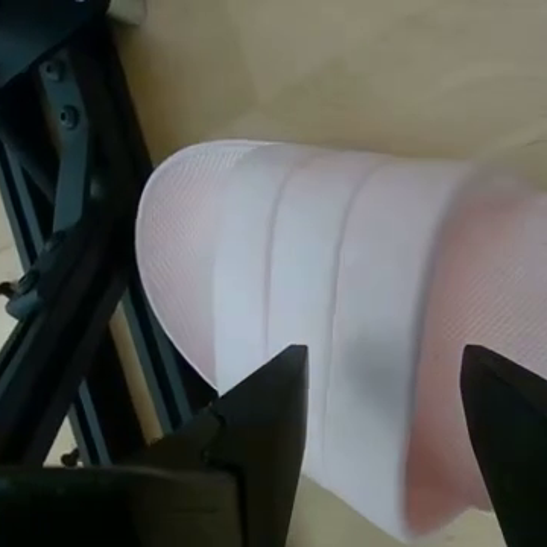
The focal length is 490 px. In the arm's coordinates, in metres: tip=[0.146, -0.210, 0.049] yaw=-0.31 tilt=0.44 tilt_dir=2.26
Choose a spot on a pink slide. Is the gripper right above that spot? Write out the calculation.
Pink slide: at (383, 259)
Where the gripper would land: (379, 355)
Error right in the picture ~ 0.000 m
Error up in the picture ~ 0.022 m
Picture right, in the arm's axes = (cos(yaw), sin(yaw)) = (cos(-0.31), sin(-0.31)) = (0.952, -0.305)
Picture up, in the arm's axes = (-sin(yaw), cos(yaw)) = (0.305, 0.952)
Move = error right * picture right + error up * picture up = 0.000 * (0.952, -0.305) + 0.022 * (0.305, 0.952) = (0.007, 0.021) m
New position = tip + move = (0.146, -0.210) + (0.007, 0.021) = (0.153, -0.189) m
Distance to move = sqrt(0.007**2 + 0.021**2) = 0.022 m
Lined up (within 0.02 m)? 0.022 >= 0.02, so no
